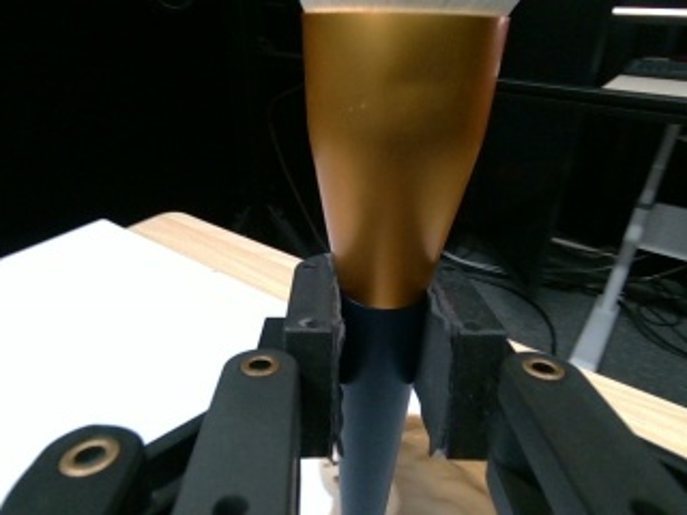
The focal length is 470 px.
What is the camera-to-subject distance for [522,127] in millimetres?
1383

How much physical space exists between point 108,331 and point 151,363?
6.3 cm

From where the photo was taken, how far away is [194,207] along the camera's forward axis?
126.8cm

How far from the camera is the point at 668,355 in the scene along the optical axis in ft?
4.896

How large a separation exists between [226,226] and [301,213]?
0.869ft

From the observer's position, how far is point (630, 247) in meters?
1.404

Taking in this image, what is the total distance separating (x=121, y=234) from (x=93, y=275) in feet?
0.285

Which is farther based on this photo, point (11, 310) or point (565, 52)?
point (565, 52)

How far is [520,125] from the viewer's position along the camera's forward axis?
1388 mm

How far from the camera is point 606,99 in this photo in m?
0.835

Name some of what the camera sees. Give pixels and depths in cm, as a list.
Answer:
- handle [378,359]: 8.6 cm
- gold cone [400,138]: 6.2 cm

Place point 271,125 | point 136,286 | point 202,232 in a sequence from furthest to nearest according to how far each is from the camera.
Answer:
1. point 271,125
2. point 202,232
3. point 136,286

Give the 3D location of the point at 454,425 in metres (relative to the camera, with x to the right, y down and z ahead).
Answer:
(0.017, 0.027, 0.074)

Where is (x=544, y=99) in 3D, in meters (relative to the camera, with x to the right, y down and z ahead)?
(0.377, -0.298, 0.888)

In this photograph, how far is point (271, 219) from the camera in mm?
1545

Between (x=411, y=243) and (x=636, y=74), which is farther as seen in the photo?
(x=636, y=74)

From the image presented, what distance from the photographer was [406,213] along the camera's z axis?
0.228 feet

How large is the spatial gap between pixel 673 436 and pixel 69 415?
416 mm
